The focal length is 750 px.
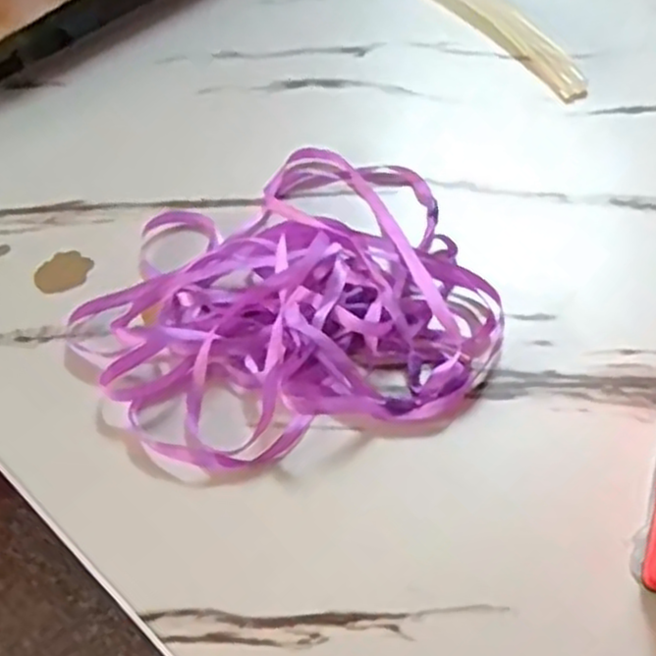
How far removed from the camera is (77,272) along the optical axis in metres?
0.565

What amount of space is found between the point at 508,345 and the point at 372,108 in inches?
11.58

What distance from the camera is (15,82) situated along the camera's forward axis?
738 mm

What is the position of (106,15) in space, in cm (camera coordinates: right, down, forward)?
(-20.7, -29.1, 77.0)

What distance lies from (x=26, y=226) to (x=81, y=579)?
2.421ft

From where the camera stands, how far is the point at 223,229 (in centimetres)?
56.9

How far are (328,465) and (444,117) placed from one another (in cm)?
35.1

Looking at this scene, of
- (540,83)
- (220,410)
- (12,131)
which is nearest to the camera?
(220,410)

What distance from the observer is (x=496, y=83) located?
64.9 centimetres

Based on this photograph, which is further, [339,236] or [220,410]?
[339,236]

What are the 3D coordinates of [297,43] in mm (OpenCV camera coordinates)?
(-25, -256, 728)

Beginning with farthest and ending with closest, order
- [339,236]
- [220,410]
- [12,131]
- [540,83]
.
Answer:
[12,131]
[540,83]
[339,236]
[220,410]

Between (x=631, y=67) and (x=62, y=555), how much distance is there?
3.386 ft

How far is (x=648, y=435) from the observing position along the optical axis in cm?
42.0

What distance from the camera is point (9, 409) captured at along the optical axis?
1.827 ft

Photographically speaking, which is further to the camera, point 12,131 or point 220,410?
point 12,131

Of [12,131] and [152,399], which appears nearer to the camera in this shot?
[152,399]

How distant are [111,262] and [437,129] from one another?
0.290 m

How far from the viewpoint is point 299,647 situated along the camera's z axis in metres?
0.364

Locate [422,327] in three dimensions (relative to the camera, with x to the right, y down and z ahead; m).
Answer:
(0.062, 0.001, 0.479)

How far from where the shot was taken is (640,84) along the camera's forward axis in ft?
2.099

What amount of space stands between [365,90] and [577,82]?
0.587 ft

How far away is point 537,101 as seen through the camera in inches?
25.08
